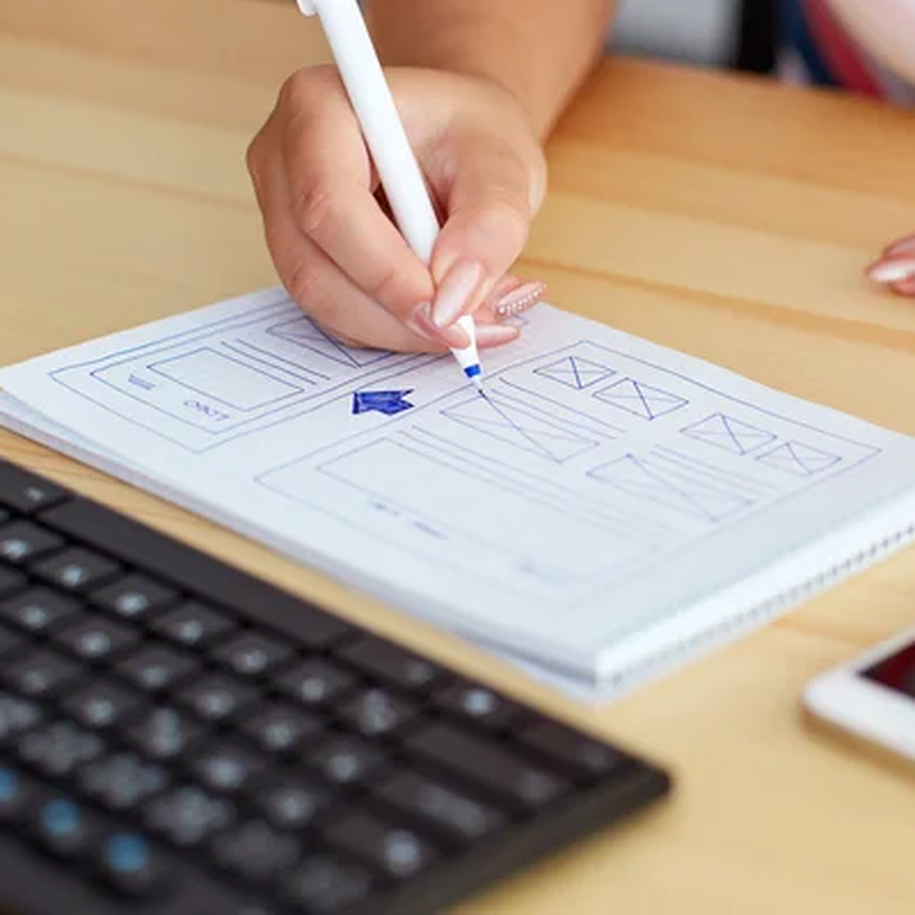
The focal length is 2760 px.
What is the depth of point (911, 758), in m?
0.677
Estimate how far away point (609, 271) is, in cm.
97.8
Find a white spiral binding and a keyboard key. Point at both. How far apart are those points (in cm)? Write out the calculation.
White spiral binding: pixel (801, 593), depth: about 75.3 cm
Keyboard key: pixel (197, 573), depth: about 72.5 cm
Gap across the image: about 16.0 cm
Depth gap = 75.3 - 72.5 = 2.8 cm
Total distance = sqrt(gap across the image^2 + depth gap^2) = sqrt(16.0^2 + 2.8^2) = 16.2 cm
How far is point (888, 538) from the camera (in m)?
0.777
